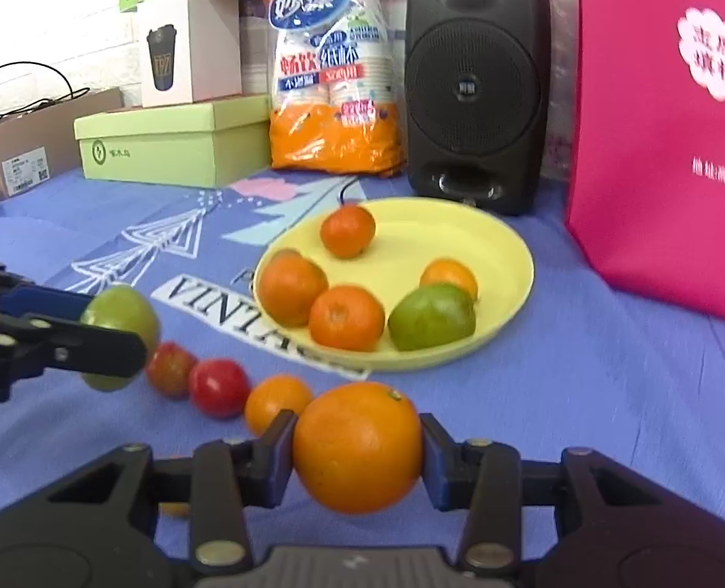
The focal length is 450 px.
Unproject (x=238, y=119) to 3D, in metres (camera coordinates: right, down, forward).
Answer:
(-0.133, -0.190, 0.459)

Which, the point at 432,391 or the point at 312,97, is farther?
the point at 312,97

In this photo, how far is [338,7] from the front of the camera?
1.357ft

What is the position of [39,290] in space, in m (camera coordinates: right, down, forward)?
(-0.142, -0.003, 0.166)

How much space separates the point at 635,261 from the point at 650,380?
9.4 centimetres

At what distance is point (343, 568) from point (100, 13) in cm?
90.8

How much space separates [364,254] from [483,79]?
0.18m

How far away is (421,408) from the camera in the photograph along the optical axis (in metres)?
0.22

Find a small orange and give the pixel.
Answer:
(275, 402)

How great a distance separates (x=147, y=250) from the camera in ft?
1.20

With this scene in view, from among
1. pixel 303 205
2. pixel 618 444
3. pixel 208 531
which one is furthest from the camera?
pixel 303 205

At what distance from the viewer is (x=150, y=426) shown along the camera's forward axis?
21.2 centimetres

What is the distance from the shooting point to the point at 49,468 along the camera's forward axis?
0.594 ft

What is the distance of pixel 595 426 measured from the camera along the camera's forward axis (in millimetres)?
200

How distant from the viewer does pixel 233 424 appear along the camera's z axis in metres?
0.22

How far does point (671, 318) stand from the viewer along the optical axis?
263 millimetres

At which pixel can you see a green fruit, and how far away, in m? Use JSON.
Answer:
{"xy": [433, 317], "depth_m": 0.232}

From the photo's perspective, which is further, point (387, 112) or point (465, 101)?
point (387, 112)

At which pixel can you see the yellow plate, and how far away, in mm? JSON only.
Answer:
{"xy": [497, 248], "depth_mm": 323}

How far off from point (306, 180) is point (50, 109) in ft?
1.56
